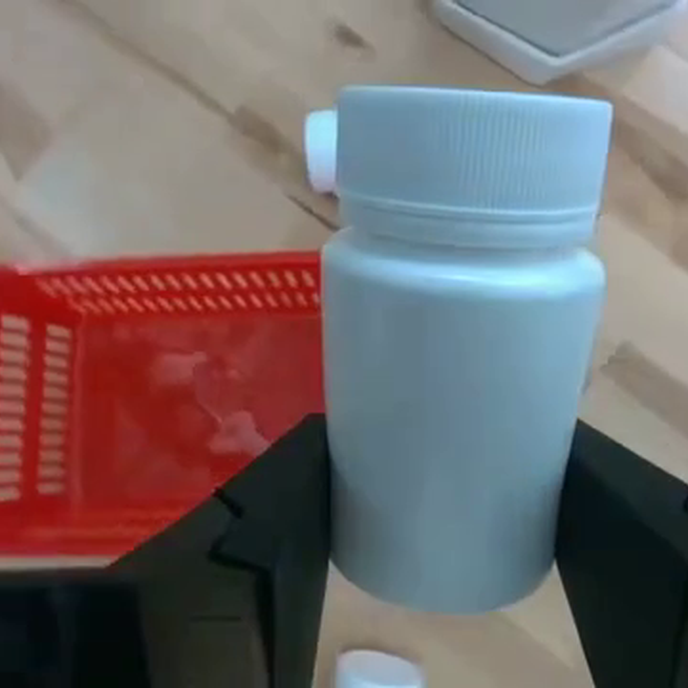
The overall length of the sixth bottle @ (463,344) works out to 7cm.
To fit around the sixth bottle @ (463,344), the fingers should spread 4cm.
